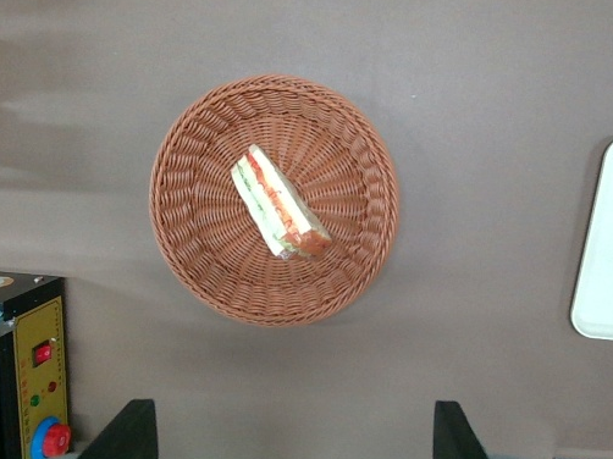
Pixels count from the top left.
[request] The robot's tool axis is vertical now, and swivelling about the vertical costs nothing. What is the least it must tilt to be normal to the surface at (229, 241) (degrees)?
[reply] 1 degree
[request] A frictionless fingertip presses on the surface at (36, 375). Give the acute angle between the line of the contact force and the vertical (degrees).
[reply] 89 degrees
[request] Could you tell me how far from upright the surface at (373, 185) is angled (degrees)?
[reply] 33 degrees
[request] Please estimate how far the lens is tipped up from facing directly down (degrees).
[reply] 10 degrees
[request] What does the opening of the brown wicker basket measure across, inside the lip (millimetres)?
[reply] 273 millimeters
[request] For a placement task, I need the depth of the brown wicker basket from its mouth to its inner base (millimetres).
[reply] 42 millimeters
